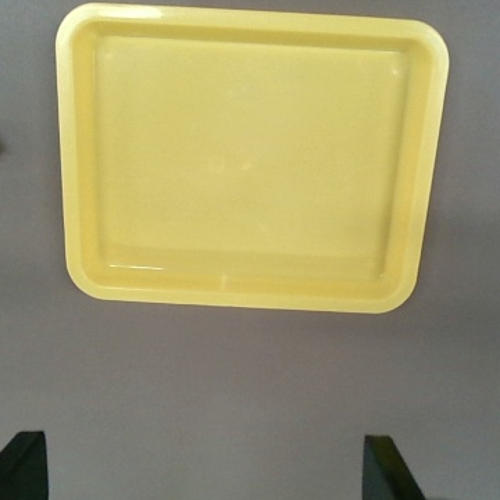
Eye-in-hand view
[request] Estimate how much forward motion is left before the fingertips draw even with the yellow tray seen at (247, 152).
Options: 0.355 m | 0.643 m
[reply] 0.355 m
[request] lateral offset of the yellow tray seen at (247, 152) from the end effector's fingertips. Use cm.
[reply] 1.5 cm right.
